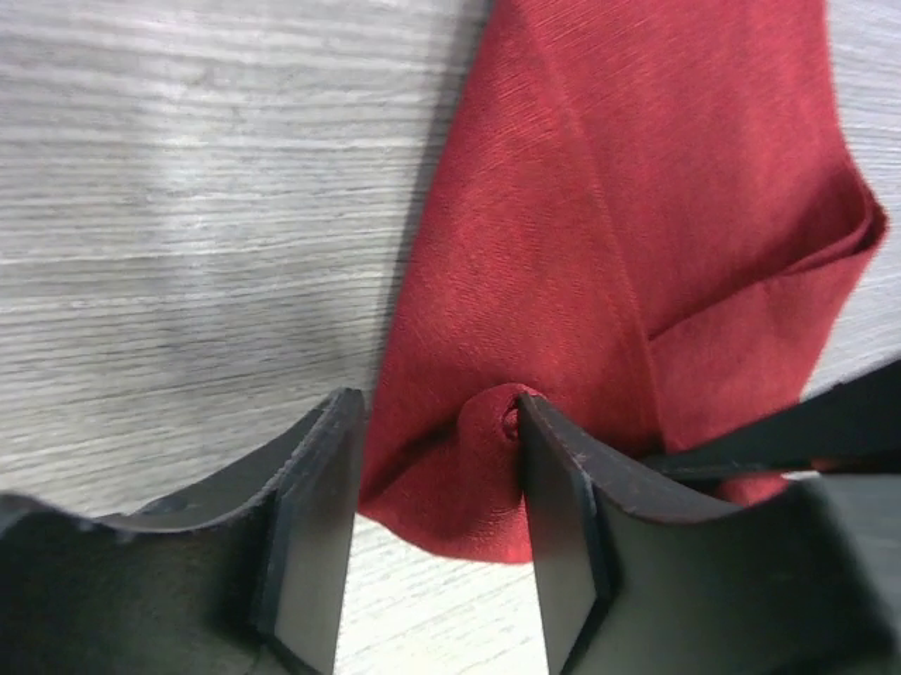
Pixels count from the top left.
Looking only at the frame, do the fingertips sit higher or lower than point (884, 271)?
lower
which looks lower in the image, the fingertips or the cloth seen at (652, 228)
the fingertips
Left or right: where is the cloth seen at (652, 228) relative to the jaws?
right
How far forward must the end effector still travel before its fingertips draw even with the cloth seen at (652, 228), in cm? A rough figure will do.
8
